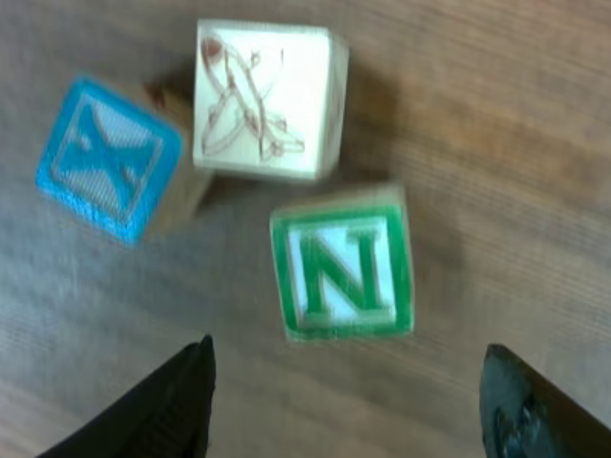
Operator: Determine the displacement, expressed in the gripper frame, that brings the fingertips to the cream cube. Measure in cm.
Robot: left by 1.6, then up by 5.0, then forward by 3.3
